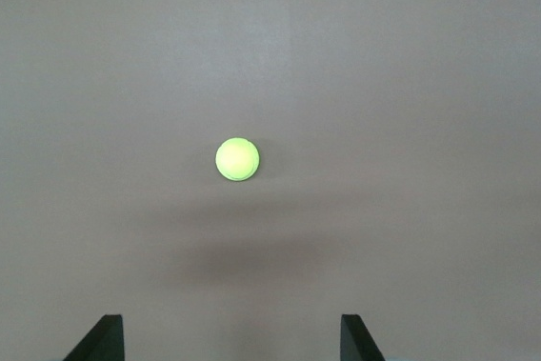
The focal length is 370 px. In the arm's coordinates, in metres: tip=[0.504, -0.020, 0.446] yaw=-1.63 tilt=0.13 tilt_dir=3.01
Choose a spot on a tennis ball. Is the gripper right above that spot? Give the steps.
Tennis ball: pixel (236, 159)
Going straight down, the gripper lands at: (251, 165)
Offset right in the picture ~ -0.022 m
Offset up in the picture ~ 0.010 m
Picture right, in the arm's axes = (cos(yaw), sin(yaw)) = (cos(-1.63), sin(-1.63)) = (-0.059, -0.998)
Picture up, in the arm's axes = (-sin(yaw), cos(yaw)) = (0.998, -0.059)
Move = offset right * picture right + offset up * picture up = -0.022 * (-0.059, -0.998) + 0.010 * (0.998, -0.059) = (0.011, 0.021) m
Target = tip + move = (0.504, -0.020) + (0.011, 0.021) = (0.515, 0.001) m
Length of the move = sqrt(0.011**2 + 0.021**2) = 0.024 m
Lined up (within 0.02 m)? 0.024 >= 0.02, so no
